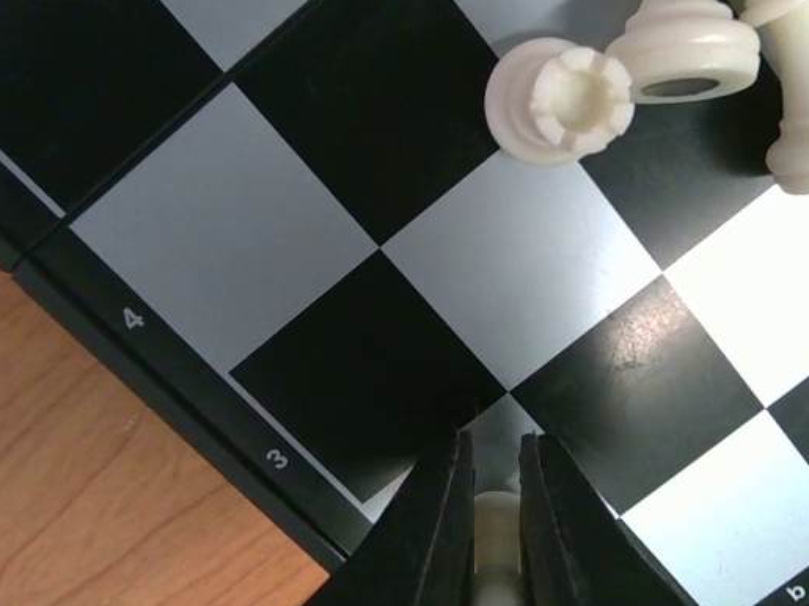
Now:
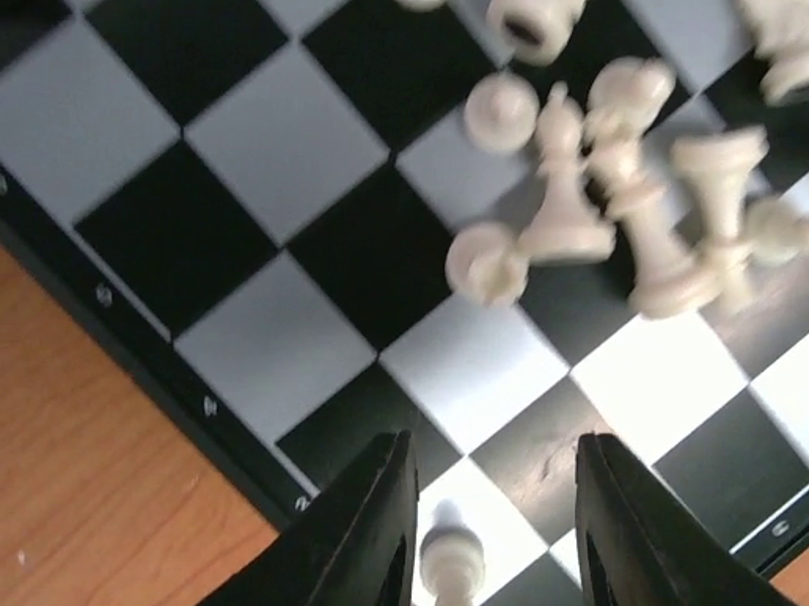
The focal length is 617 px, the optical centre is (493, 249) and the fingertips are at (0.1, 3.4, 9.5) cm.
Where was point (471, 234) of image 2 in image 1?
[526, 52]
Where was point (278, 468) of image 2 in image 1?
[238, 407]
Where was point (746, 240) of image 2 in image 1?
out of view
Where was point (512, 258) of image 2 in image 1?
[608, 68]
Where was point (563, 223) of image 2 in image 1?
[682, 23]
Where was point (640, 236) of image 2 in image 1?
[798, 52]
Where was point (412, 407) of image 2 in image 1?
[431, 321]
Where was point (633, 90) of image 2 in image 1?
out of view
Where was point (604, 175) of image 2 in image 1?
out of view
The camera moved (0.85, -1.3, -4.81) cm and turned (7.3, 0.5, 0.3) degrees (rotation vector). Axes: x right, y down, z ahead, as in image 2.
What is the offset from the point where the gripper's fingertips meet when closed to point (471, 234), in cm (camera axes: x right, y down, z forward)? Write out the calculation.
In image 1: (526, 52)
Lens distortion: small
With the camera's turn undone = (526, 52) rotated by (-7.3, -0.5, -0.3) degrees = (519, 136)
Parallax in y = 136 − 234 = -98 px
Pixels from centre = 136 − 249 = -113 px
Depth = (focal length × move down − pixels from centre × move ahead) / parallax = (617 × (-1.3) − (-113) × (-4.81)) / (-98) = (-802.1 − 543.53) / (-98) = -1345.63 / (-98) = 13.7 cm
Right of the camera = (x − centre x) × depth / focal length = (471 − 493) × 13.7 / 617 = -0.5 cm
Down from the camera = (y − centre y) × depth / focal length = (234 − 249) × 13.7 / 617 = -0.3 cm
From the fingertips = (right, down, depth) − fingertips = (-0.5, -0.3, 13.7) − (0.1, 3.4, 9.5) = (-0.6, -3.7, 4.2) cm
Would the fingertips close on that exact spot? no
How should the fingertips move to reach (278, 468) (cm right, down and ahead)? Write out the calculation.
In image 1: (238, 407)
Lens distortion: small
With the camera's turn undone = (238, 407) rotated by (-7.3, -0.5, -0.3) degrees = (222, 496)
Parallax in x = 222 − 278 = -56 px
Pixels from centre = 222 − 493 = -271 px
Depth = (focal length × move right − pixels from centre × move ahead) / parallax = (617 × 0.85 − (-271) × (-4.81)) / (-56) = (524.45 − 1303.51) / (-56) = -779.06 / (-56) = 13.9 cm
Right of the camera = (x − centre x) × depth / focal length = (278 − 493) × 13.9 / 617 = -4.8 cm
Down from the camera = (y − centre y) × depth / focal length = (468 − 249) × 13.9 / 617 = 4.9 cm
From the fingertips = (right, down, depth) − fingertips = (-4.8, 4.9, 13.9) − (0.1, 3.4, 9.5) = (-4.9, 1.5, 4.4) cm
Would the fingertips close on that exact spot? no
